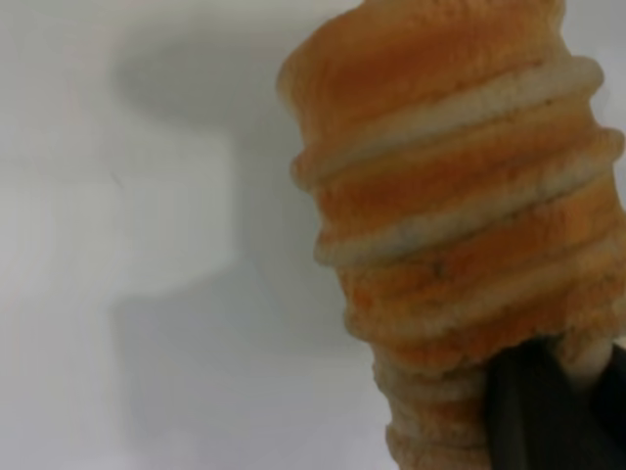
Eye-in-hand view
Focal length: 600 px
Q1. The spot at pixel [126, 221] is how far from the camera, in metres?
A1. 0.196

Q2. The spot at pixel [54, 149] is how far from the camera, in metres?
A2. 0.189

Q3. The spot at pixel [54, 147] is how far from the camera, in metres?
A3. 0.189

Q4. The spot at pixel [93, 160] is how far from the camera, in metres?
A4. 0.191

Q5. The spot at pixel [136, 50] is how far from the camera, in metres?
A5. 0.186

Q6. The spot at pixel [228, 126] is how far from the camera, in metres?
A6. 0.194

